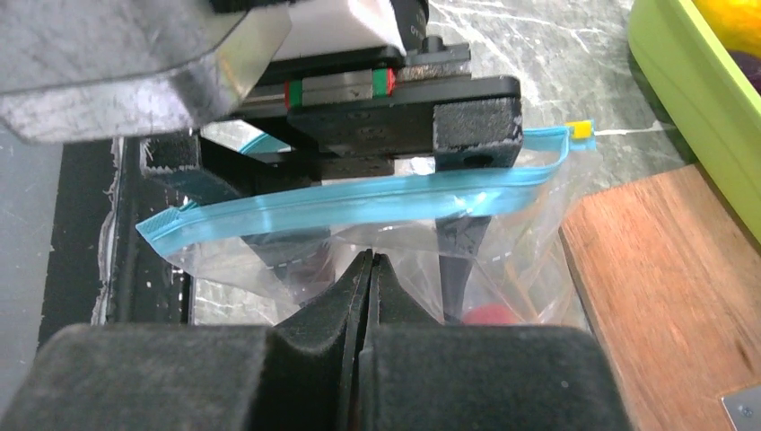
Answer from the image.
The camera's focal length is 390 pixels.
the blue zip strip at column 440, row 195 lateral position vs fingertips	Right: 2.1 cm.
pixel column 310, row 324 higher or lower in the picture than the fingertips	Lower.
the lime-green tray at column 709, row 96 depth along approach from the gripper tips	16.1 cm.
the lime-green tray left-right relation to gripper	Right.
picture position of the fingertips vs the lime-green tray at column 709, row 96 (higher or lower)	Lower.
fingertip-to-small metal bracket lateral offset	Right: 26.0 cm.
